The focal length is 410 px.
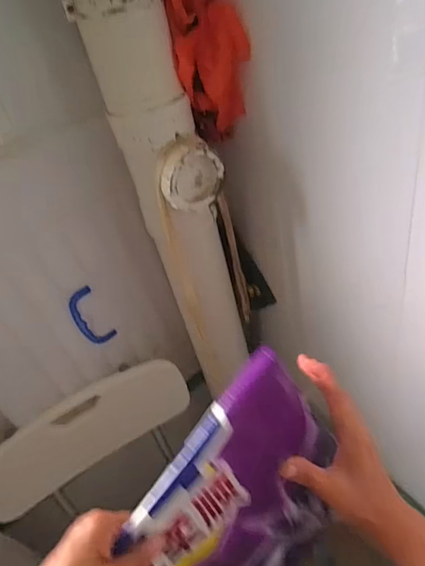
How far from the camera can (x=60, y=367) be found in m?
0.777

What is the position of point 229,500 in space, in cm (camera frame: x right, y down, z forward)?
(1.3, 17.8, 35.0)

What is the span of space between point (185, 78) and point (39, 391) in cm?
59.9

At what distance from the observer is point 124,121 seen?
0.542 m

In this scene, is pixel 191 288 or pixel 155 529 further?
pixel 191 288

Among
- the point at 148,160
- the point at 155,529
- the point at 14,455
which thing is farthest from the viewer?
the point at 14,455

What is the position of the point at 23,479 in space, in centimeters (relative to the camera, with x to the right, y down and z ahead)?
(-35.6, 36.9, 79.6)

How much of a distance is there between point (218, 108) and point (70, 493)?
0.789m

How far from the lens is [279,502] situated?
14.95 inches

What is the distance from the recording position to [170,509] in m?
0.328

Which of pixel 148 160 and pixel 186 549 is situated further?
pixel 148 160

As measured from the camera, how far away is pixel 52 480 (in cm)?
82.8

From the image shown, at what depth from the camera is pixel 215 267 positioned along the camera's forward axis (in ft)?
2.392

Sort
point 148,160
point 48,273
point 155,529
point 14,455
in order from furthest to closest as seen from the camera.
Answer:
point 14,455 > point 48,273 > point 148,160 > point 155,529

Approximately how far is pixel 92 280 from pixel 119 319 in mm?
101

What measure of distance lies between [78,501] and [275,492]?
643mm

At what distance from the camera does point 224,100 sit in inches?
21.54

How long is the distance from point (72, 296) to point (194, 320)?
22.3 centimetres

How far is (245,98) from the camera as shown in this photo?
56.3 cm

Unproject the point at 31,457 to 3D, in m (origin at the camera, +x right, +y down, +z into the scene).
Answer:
(-0.341, 0.327, 0.792)

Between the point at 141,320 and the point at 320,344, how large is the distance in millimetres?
349

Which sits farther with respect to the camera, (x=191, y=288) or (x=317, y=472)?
(x=191, y=288)

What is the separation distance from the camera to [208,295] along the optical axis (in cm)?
74.8
